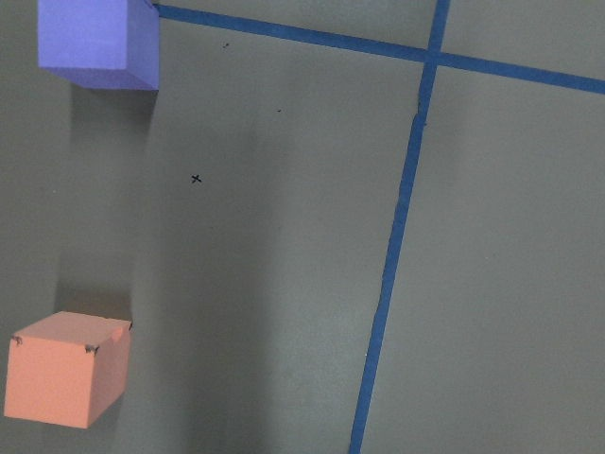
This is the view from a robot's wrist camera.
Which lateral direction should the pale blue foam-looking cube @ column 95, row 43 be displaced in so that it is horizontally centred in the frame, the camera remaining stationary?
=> right
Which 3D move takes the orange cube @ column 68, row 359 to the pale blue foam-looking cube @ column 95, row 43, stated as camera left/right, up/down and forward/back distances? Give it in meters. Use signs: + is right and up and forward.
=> (+0.025, +0.210, -0.013)
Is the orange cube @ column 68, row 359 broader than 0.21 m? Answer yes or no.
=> No.
